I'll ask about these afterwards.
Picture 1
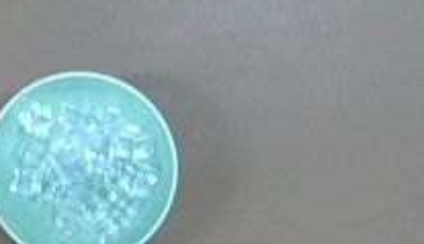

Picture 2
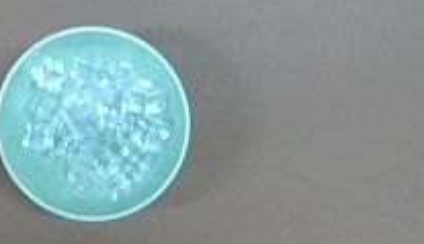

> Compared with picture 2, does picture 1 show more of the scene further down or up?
up
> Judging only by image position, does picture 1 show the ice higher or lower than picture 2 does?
lower
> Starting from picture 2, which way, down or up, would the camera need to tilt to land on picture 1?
up
